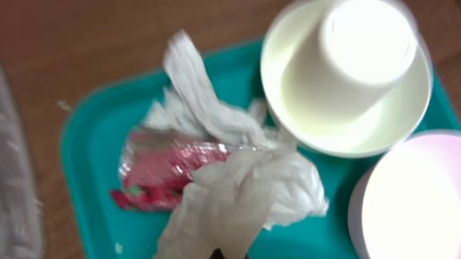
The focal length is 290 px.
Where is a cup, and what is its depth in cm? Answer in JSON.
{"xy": [355, 54], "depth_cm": 15.8}
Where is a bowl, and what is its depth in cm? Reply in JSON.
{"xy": [432, 205], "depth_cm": 21.3}
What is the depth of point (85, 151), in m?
0.23
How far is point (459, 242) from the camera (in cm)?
20.8
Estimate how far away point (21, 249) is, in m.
0.21
